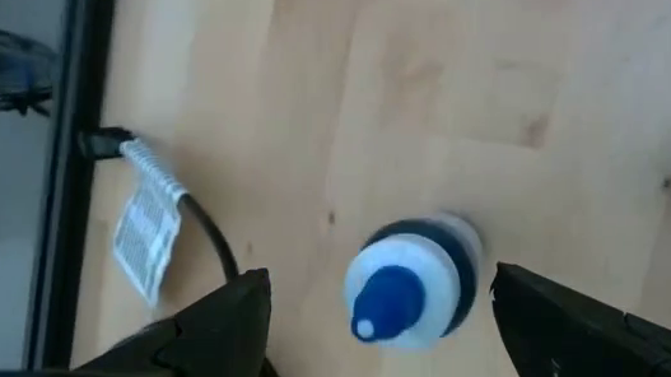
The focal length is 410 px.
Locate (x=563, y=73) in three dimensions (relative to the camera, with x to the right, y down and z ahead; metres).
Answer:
(0.093, -0.047, 0.168)

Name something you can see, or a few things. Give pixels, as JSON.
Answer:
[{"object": "blue-capped bottle", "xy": [414, 283]}]

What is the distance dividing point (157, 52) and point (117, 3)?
4.7 centimetres

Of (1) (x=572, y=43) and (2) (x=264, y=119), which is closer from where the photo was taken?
(1) (x=572, y=43)

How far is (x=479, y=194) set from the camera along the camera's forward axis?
0.180 meters

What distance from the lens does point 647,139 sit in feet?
0.514

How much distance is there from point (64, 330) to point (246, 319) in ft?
0.843

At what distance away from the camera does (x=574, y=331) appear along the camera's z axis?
0.235 ft

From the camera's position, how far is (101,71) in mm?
262

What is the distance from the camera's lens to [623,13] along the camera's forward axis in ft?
0.526

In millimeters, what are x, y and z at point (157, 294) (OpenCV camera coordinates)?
(-100, 60, 229)

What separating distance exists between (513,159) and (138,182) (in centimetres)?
20.6

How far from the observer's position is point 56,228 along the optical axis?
0.262 metres

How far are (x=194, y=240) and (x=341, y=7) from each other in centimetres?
15.0

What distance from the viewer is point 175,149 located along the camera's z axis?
0.243 meters

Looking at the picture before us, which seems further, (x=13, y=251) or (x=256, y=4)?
(x=13, y=251)

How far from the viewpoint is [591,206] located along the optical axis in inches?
6.47

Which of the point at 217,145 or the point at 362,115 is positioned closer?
the point at 362,115
